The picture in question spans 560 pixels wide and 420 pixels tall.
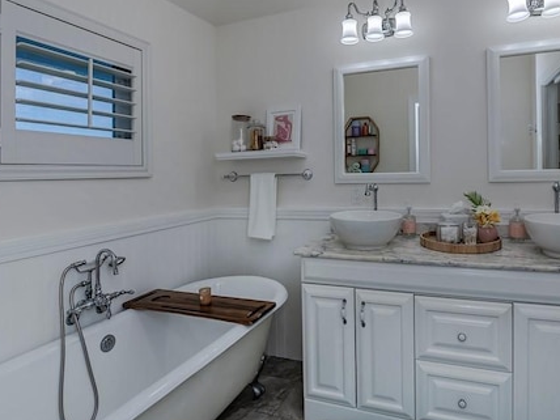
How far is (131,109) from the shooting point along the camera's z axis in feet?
6.88

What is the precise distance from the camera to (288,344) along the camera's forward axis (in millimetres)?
2526

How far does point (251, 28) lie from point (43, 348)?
7.35 ft

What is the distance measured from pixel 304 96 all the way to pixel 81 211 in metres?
1.47

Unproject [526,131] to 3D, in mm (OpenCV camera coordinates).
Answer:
(1375, -437, 1819)

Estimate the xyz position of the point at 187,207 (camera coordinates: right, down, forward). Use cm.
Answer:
(-62, -2, 252)

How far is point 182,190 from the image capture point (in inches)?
97.2

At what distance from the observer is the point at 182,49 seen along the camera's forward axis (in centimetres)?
241

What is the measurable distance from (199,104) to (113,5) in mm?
772

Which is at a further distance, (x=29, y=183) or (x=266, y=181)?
(x=266, y=181)

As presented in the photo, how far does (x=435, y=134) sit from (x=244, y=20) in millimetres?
1598

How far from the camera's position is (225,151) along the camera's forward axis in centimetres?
273

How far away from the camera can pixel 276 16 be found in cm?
243

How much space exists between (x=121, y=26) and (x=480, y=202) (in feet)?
7.17

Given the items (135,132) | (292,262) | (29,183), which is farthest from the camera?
(292,262)

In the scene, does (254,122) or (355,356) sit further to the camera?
(254,122)

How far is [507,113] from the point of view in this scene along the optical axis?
72.9 inches

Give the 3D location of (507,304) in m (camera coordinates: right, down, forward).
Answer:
(0.96, 0.40, 1.43)

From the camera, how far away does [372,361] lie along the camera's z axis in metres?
1.70

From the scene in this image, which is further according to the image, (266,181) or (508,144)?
(266,181)

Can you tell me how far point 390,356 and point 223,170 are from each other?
5.63 feet

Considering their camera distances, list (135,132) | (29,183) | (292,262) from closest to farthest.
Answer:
(29,183)
(135,132)
(292,262)

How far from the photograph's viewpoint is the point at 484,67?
1.88m
